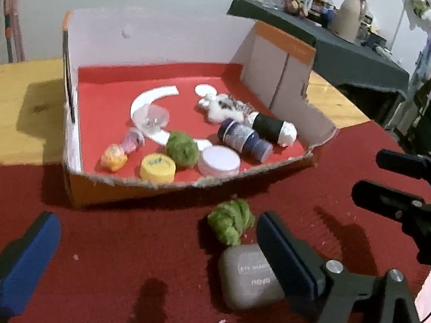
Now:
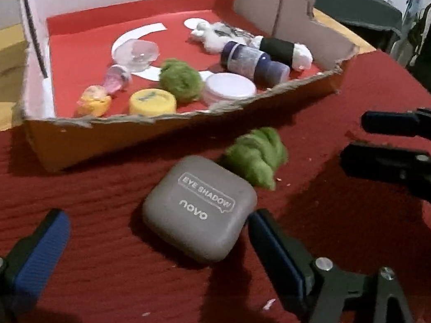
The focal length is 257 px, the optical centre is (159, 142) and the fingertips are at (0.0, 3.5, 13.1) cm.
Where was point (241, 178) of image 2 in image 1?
[216, 238]
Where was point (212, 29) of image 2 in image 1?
[217, 100]
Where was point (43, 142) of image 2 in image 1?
[77, 190]
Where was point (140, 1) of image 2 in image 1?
[160, 63]
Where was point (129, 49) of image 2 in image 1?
[145, 112]
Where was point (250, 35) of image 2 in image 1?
[248, 110]
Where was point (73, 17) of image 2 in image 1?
[101, 69]
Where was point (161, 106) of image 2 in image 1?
[164, 171]
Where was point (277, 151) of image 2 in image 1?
[247, 219]
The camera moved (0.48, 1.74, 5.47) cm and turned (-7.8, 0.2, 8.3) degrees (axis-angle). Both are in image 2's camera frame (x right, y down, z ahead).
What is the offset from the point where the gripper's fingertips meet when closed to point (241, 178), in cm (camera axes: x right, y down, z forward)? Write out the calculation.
Match in image 1: (216, 238)
Lens distortion: too large to triangulate
Depth by eye ≈ 14.1 cm
Right of the camera ≈ 4.7 cm
Down from the camera ≈ 2.0 cm
From the fingertips = (right, down, depth) - fingertips = (4.7, 2.0, 14.1) - (0.0, 3.5, 13.1) = (4.7, -1.5, 1.0) cm
Is that point where the fingertips would close? maybe
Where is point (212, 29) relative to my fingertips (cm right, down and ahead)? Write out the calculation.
Match in image 1: (217, 100)
Lens distortion: too large to triangulate
Depth by eye ≈ 25.6 cm
Right of the camera ≈ 5.9 cm
Down from the camera ≈ -12.3 cm
From the fingertips = (right, down, depth) - fingertips = (5.9, -12.3, 25.6) - (0.0, 3.5, 13.1) = (5.9, -15.8, 12.5) cm
Is that point where the fingertips would close? no
